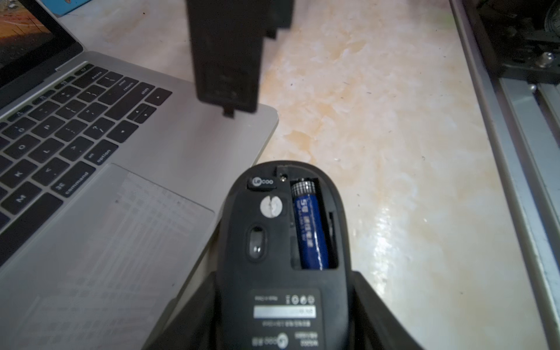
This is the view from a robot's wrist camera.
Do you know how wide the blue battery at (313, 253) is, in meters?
0.011 meters
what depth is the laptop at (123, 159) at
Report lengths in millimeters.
133 millimeters
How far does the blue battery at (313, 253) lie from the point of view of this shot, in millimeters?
81 millimeters
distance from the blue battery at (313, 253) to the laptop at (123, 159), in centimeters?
13.7 centimeters
